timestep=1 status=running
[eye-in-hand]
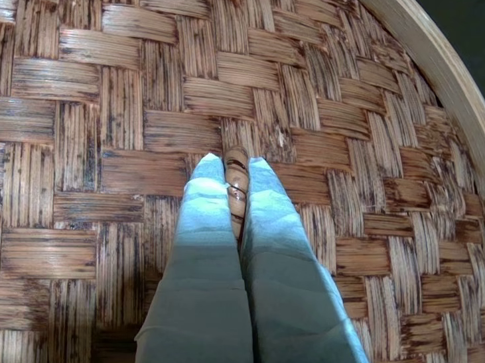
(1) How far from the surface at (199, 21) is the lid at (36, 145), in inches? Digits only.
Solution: 3
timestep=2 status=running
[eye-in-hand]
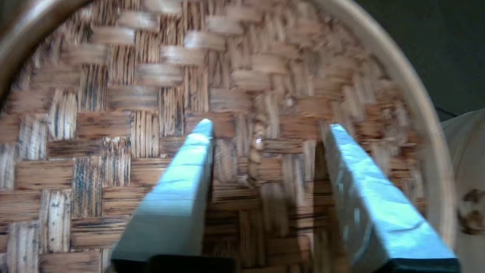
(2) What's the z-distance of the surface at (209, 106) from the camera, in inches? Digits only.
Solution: 5
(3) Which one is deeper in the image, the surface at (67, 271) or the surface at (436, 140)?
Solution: surface at (436, 140)
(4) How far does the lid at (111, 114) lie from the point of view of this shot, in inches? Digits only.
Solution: 5
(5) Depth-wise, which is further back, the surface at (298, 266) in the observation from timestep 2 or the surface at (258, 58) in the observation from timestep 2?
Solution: surface at (258, 58) in the observation from timestep 2
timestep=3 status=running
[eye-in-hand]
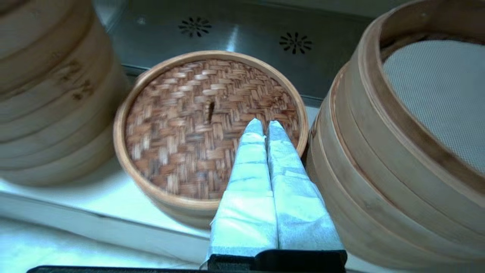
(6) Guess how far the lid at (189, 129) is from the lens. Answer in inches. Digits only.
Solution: 13
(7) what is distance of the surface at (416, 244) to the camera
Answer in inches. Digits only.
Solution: 10
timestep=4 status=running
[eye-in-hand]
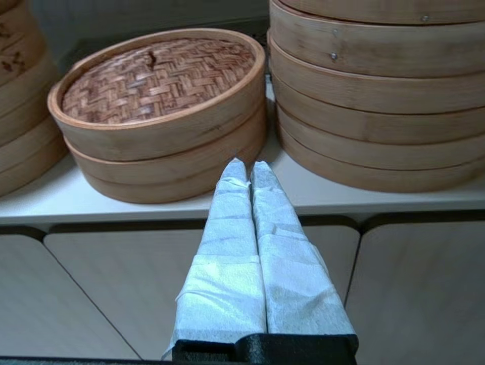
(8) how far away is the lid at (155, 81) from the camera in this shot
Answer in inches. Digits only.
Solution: 15
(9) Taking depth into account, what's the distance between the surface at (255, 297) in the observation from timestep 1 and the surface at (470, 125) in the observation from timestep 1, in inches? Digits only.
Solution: 6
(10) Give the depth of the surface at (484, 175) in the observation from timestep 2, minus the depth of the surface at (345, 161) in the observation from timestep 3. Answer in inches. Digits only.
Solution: -4
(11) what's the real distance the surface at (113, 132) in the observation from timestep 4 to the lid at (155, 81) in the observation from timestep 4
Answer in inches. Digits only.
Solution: 3
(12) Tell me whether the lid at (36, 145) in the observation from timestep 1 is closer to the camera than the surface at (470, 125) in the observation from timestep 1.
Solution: Yes
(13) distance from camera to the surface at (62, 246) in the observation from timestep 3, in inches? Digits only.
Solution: 17
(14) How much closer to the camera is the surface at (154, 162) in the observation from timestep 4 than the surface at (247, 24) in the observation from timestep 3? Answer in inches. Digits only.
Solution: 11
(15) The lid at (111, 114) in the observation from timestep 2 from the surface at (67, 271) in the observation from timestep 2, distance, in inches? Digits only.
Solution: 3
